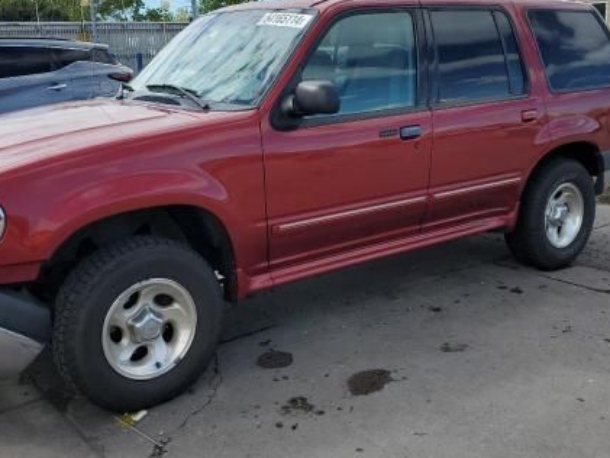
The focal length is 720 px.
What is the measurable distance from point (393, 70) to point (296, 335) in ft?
5.20

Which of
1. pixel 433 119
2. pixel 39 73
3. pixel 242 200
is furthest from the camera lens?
pixel 39 73

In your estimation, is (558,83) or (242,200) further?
(558,83)

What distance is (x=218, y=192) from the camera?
3.26 meters

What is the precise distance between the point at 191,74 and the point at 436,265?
2.38 meters

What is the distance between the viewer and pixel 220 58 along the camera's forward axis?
12.7 ft

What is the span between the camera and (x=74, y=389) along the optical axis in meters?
3.08

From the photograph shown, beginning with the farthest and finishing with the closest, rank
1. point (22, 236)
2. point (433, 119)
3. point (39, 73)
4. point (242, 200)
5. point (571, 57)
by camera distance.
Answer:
point (39, 73)
point (571, 57)
point (433, 119)
point (242, 200)
point (22, 236)

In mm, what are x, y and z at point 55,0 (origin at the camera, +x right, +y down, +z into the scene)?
(-14316, -13100, 40367)

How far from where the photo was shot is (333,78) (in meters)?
3.69

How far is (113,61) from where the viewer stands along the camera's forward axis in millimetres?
9617

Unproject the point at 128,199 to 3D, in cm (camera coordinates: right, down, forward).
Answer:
(-74, -12, 298)

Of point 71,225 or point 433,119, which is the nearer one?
point 71,225

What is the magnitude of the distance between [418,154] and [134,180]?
1.69 meters

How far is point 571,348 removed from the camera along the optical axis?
12.6 feet

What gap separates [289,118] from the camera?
3450mm

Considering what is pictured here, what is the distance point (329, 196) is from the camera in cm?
366

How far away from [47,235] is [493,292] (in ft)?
9.72

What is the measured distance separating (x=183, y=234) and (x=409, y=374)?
131 centimetres

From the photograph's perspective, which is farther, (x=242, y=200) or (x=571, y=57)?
(x=571, y=57)

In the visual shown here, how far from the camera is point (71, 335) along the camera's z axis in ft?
9.59

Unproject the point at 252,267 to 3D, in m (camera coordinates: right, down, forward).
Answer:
(-0.26, 0.19, 3.53)

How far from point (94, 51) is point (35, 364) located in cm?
650
